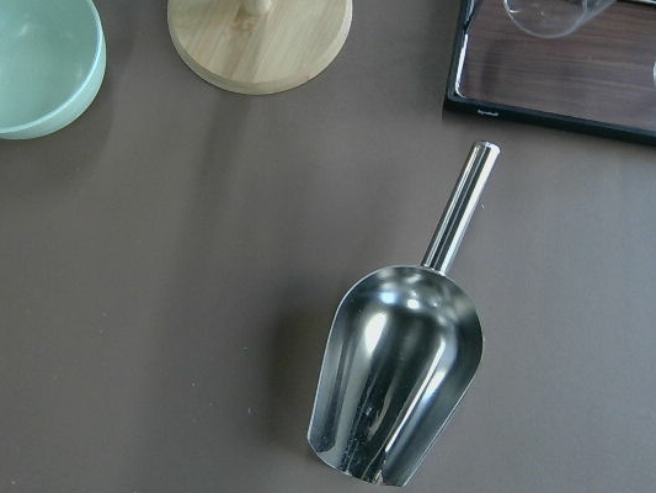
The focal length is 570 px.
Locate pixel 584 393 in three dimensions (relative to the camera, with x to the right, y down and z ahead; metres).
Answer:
(0.175, 0.101, 0.399)

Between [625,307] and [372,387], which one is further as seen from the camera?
[625,307]

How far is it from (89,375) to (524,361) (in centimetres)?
30.5

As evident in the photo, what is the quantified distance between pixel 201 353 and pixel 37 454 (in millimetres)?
129

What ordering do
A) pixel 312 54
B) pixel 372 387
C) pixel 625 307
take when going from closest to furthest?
1. pixel 372 387
2. pixel 625 307
3. pixel 312 54

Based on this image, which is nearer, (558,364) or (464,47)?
(558,364)

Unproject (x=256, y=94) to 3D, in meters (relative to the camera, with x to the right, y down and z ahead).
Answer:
(-0.056, -0.120, 0.443)

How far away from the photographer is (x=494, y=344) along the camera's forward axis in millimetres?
405

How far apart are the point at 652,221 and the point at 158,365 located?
37.3 centimetres

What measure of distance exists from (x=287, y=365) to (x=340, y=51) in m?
0.248

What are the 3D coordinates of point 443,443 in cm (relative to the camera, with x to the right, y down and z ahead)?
(7.8, 13.2, 39.2)

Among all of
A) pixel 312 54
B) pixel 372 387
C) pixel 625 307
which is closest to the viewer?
pixel 372 387

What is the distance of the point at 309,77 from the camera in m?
0.443

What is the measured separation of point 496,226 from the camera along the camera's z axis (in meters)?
0.422

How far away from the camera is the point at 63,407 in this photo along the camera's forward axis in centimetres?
39.5

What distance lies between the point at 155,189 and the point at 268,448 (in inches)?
8.07

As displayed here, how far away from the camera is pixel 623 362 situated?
1.322 ft

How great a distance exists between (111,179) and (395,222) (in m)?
0.218

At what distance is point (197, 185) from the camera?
42.8 centimetres

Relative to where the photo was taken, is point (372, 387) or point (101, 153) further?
point (101, 153)

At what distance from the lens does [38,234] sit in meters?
0.419

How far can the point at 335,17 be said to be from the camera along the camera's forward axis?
0.447 m

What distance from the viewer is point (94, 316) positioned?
40.8cm
